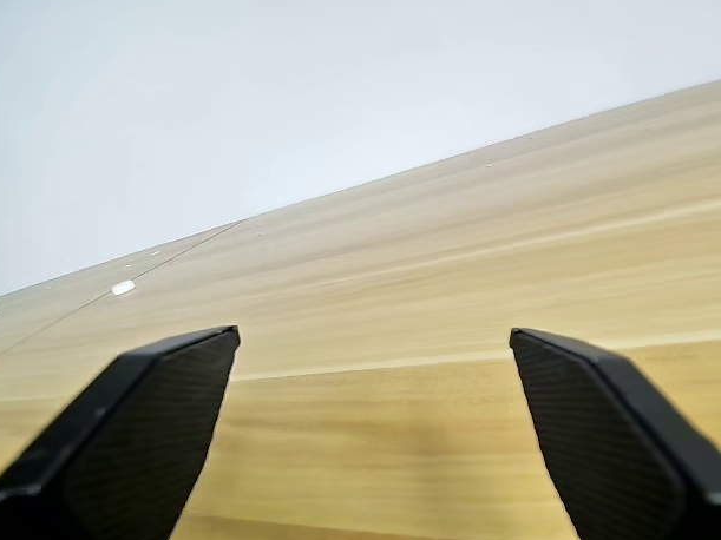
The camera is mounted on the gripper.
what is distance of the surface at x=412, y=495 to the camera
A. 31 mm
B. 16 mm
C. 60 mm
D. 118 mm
D.

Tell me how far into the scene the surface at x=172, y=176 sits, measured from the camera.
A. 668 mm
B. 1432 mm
A.

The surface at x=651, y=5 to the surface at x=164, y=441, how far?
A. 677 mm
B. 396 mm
A.

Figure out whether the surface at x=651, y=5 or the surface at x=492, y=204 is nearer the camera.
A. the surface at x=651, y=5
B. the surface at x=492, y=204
B.

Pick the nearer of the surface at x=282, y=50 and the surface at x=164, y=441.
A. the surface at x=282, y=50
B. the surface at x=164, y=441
B.

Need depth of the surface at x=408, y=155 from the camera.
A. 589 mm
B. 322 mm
A.

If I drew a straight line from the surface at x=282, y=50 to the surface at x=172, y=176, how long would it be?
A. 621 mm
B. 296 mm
B.

